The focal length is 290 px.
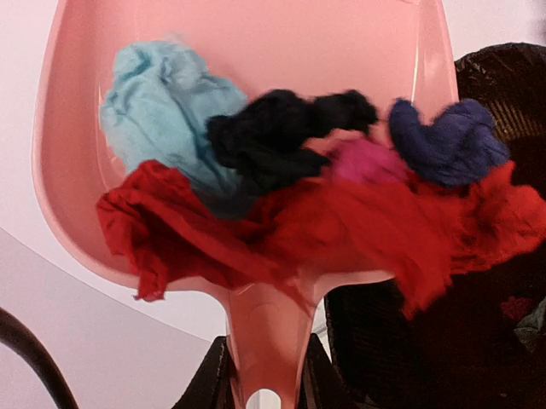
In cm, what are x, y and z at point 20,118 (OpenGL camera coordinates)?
(-41.1, 13.6, -35.4)

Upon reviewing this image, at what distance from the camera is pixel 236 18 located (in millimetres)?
96

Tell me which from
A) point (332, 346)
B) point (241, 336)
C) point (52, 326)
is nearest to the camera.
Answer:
point (241, 336)

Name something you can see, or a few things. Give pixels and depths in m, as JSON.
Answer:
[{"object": "pink dustpan", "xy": [256, 51], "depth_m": 0.099}]

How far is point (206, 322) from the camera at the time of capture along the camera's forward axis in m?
0.64

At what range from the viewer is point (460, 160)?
82 mm

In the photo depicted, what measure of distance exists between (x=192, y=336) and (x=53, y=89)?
725mm

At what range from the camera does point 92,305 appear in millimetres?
545

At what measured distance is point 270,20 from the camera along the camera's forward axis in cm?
9.8

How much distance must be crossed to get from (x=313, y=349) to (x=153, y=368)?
2.068 feet

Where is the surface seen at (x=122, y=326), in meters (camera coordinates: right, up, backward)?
(-0.323, -0.288, -0.562)

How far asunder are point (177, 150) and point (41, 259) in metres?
0.66

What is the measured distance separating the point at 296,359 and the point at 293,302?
20 millimetres

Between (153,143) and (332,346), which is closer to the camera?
(153,143)

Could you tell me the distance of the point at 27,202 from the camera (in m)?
0.44

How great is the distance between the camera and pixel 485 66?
0.18 meters

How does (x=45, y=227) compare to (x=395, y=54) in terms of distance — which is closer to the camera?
(x=395, y=54)

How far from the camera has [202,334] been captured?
0.67 m
